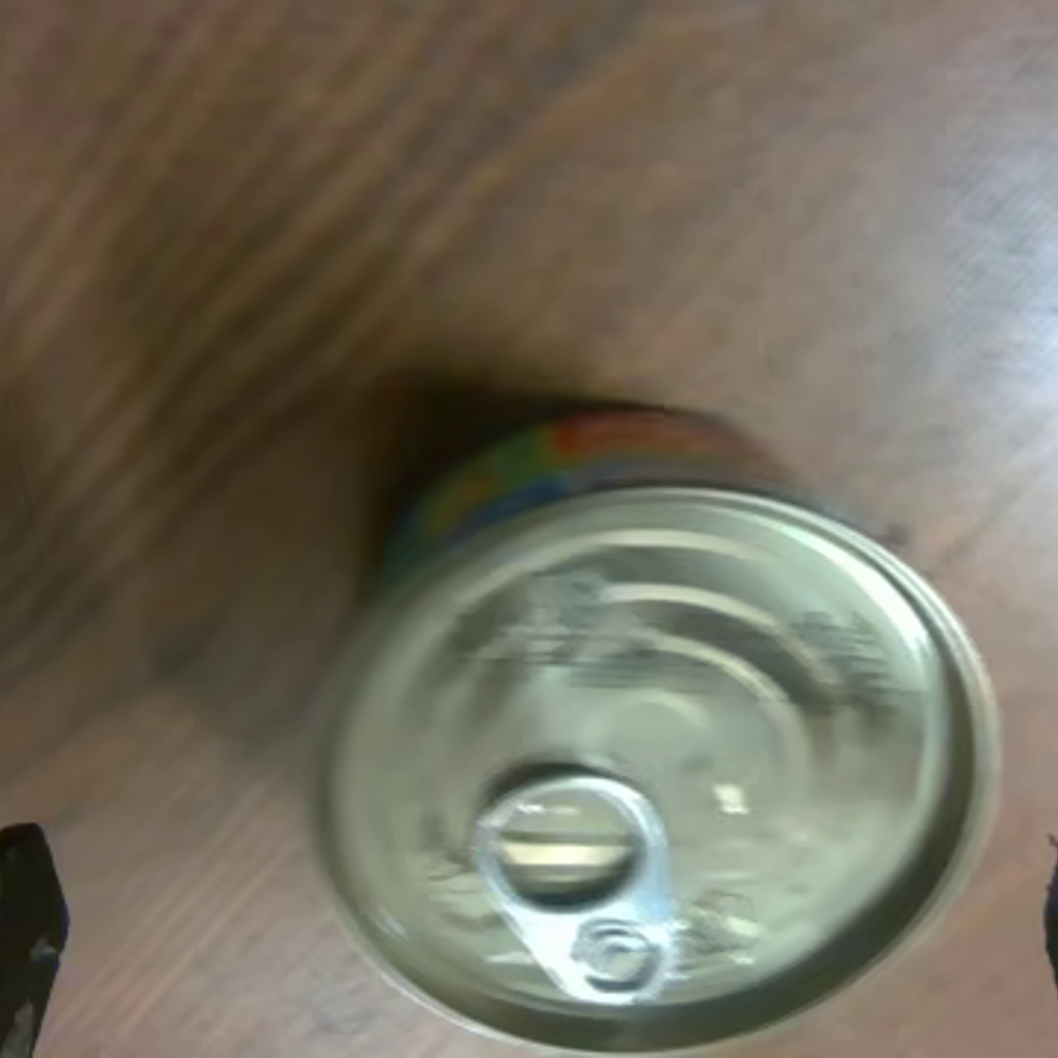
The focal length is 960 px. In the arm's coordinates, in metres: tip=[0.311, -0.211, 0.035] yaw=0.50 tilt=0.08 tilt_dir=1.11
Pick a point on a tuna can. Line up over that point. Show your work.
Tuna can: at (659, 768)
Going straight down, the gripper lands at: (553, 790)
Gap right in the image: about 0.012 m
Gap up in the image: about 0.001 m
Image right, in the arm's axes = (cos(yaw), sin(yaw)) = (cos(0.50), sin(0.50)) = (0.878, 0.479)
Image up, in the arm's axes = (-sin(yaw), cos(yaw)) = (-0.479, 0.878)
Move = gap right * image right + gap up * image up = 0.012 * (0.878, 0.479) + 0.001 * (-0.479, 0.878) = (0.010, 0.007) m
Target = tip + move = (0.311, -0.211) + (0.010, 0.007) = (0.321, -0.204) m
Length of the move = sqrt(0.010^2 + 0.007^2) = 0.012 m
Already lined up (within 0.02 m)? 0.012 < 0.02, so yes
